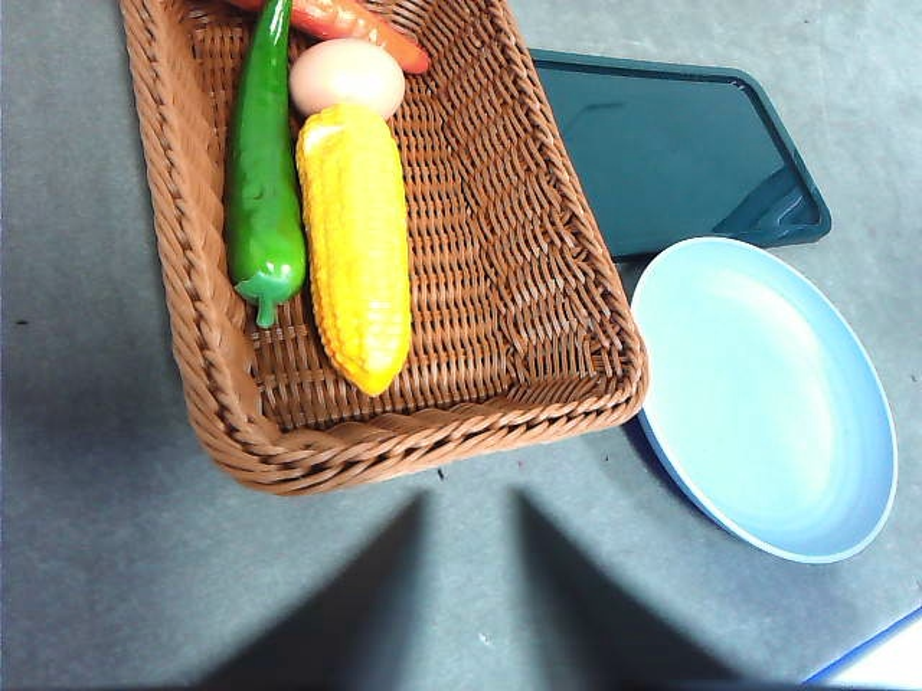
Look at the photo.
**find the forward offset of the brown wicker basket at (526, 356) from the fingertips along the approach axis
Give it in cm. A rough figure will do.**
Approximately 21 cm.

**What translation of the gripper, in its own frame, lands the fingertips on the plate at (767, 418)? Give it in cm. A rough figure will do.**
The TCP reaches the plate at (767, 418) after a tool-frame translation of 18 cm right, 11 cm down and 26 cm forward.

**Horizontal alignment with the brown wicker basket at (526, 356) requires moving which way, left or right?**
From what I can see, right.

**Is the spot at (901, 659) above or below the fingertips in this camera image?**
In the camera image, the spot at (901, 659) is below the fingertips.

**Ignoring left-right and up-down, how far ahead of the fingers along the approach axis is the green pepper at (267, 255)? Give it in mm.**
158 mm forward.

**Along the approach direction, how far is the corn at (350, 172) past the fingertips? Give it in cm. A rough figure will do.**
Around 20 cm forward.

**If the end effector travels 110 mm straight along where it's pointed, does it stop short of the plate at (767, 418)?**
yes

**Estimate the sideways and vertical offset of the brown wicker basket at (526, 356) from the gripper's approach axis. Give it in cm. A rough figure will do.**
It's 3 cm right and 5 cm down in the gripper's frame.

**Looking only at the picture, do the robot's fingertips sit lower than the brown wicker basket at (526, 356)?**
Yes.

